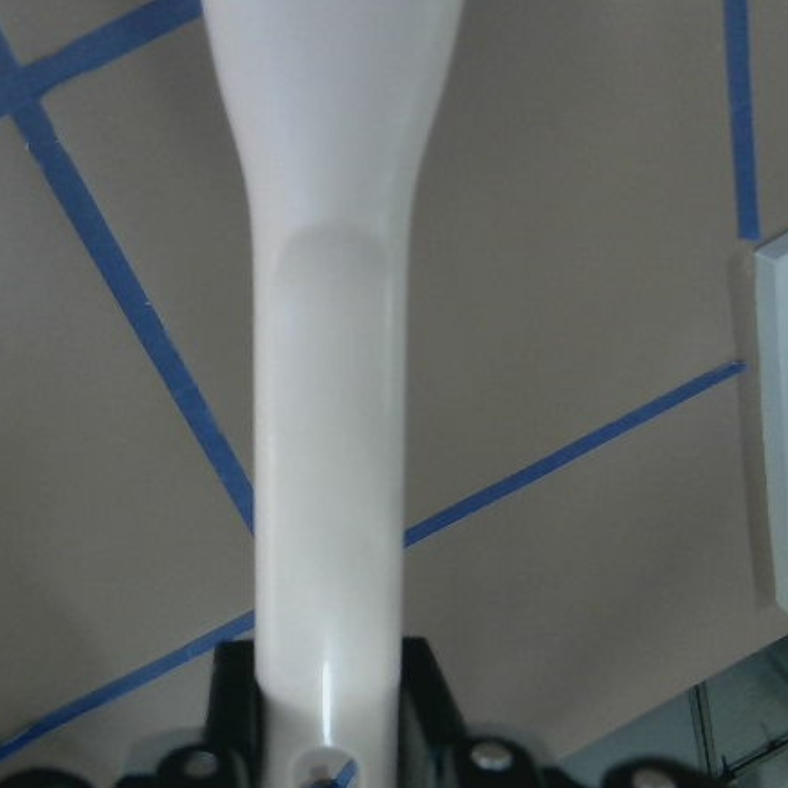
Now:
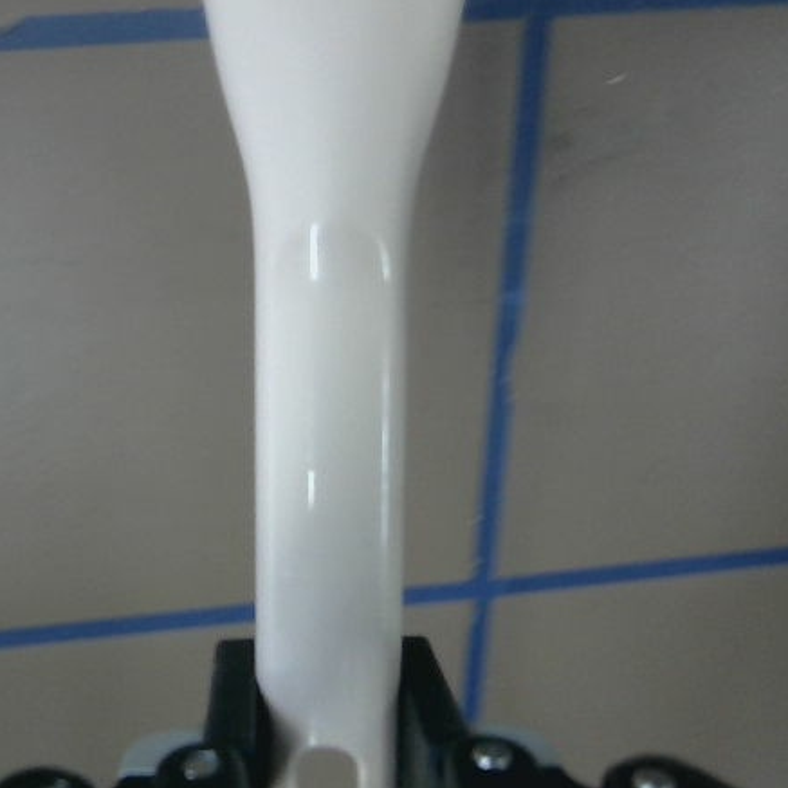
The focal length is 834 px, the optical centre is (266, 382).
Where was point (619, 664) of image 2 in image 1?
out of view
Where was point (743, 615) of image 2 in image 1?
out of view
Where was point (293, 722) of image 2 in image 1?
moved
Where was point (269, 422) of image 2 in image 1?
moved
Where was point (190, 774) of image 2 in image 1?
on the gripper
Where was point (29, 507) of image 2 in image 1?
out of view
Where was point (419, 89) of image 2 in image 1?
moved
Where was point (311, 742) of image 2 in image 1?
moved
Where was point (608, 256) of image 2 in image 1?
out of view
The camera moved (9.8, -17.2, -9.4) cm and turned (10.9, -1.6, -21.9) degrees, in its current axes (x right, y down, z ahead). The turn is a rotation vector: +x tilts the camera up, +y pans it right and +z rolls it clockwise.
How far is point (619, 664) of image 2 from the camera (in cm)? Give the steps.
In image 1: out of view, so can't triangulate
Depth ≈ 40.7 cm
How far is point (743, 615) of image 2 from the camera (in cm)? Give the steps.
In image 1: out of view, so can't triangulate
Depth ≈ 40.3 cm
